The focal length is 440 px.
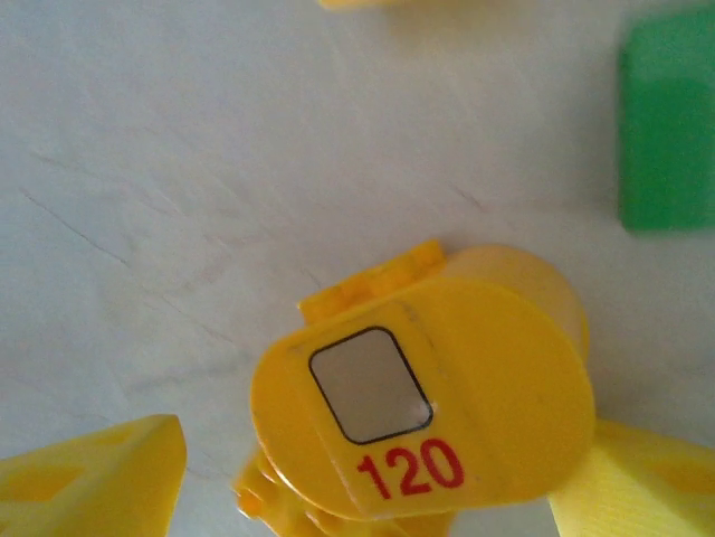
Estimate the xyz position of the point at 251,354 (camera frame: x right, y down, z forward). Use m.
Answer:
(-0.029, 0.024, 0.127)

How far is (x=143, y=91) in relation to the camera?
124mm

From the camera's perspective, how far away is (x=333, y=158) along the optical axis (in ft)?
0.335

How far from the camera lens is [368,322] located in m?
0.071

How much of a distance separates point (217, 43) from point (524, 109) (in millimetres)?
76

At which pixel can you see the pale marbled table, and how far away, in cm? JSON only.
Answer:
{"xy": [225, 168], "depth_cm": 11.7}

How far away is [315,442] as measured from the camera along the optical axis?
80mm

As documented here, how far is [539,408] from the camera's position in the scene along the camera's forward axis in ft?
0.207

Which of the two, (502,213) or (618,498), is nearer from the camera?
(618,498)

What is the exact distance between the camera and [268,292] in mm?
119

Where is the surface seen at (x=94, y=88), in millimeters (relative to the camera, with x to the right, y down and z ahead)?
(-78, -55, 132)

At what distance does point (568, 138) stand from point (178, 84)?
98 mm

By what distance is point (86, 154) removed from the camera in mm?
140

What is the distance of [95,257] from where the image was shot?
149mm

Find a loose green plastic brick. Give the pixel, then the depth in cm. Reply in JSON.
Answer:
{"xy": [667, 134], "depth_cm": 6.1}

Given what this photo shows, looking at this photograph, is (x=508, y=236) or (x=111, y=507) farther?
(x=508, y=236)

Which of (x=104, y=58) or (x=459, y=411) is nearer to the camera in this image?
(x=459, y=411)

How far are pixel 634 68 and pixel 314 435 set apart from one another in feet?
0.253

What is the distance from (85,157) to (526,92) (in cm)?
13.3
